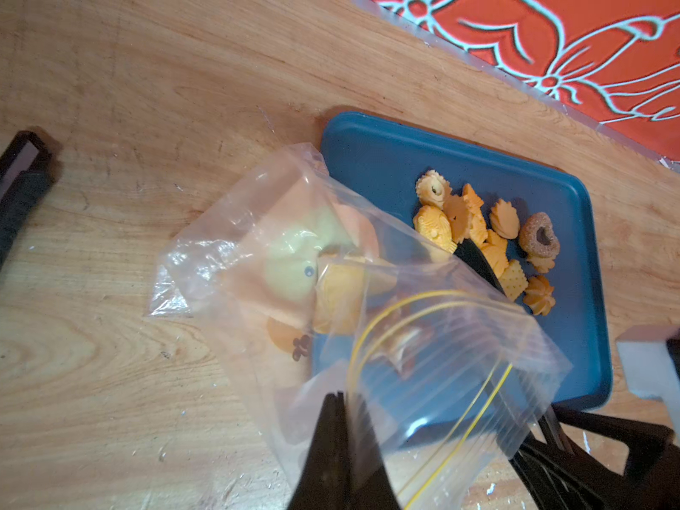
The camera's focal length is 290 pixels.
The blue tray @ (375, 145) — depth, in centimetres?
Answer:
27.2 cm
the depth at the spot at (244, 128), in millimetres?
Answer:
232 mm
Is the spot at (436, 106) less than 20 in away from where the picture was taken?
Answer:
Yes
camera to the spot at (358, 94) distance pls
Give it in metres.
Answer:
0.276 m
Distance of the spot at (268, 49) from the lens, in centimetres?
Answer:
24.8 cm
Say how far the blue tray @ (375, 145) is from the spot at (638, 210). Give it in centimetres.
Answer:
48.7 cm
